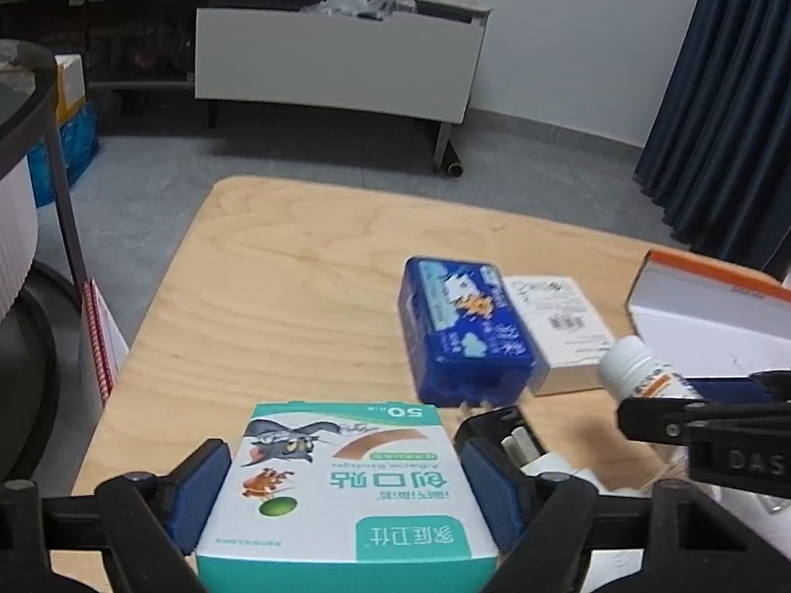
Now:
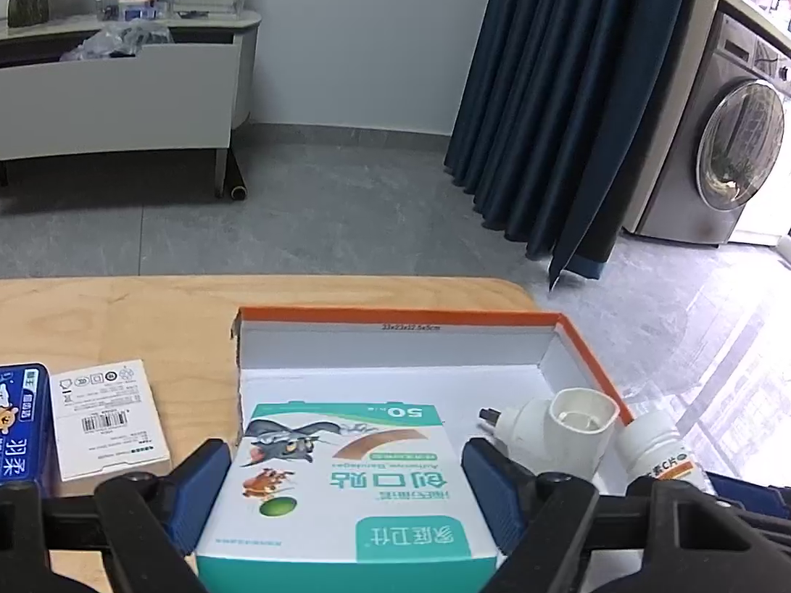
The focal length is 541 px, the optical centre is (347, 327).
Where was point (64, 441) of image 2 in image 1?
[541, 333]
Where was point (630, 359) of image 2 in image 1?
out of view
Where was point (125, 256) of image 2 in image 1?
hidden
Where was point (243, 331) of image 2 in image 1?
[645, 270]
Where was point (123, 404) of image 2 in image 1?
[576, 311]
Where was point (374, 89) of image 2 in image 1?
[577, 91]
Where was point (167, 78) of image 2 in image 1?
[413, 47]
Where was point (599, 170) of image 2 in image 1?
[789, 200]
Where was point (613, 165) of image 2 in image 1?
out of view
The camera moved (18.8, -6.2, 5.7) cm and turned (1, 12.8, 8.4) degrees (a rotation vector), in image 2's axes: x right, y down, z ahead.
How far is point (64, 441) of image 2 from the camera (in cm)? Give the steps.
In image 1: (541, 333)
Lens distortion: too large to triangulate
Depth by eye ≈ 24.9 cm
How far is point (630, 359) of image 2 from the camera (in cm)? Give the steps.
In image 1: out of view, so can't triangulate
Depth by eye ≈ 109.2 cm
